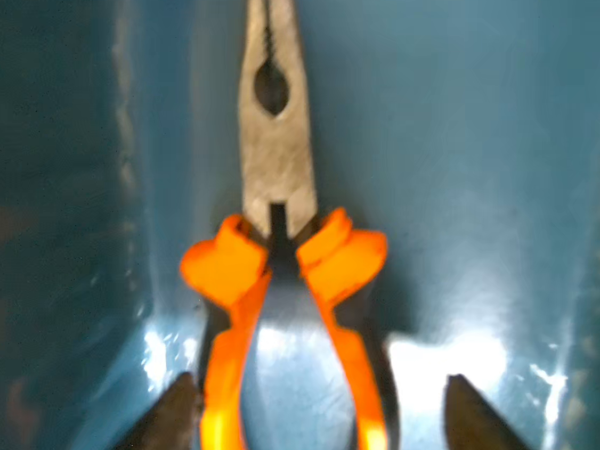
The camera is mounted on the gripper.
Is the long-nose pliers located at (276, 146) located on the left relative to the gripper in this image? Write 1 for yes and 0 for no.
1
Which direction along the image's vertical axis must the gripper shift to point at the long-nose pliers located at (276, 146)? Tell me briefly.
Move the hand up.
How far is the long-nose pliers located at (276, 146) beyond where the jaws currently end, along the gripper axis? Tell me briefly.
I'd say 0.035 m.
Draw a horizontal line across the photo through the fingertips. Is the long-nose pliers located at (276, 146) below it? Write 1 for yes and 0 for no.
0.
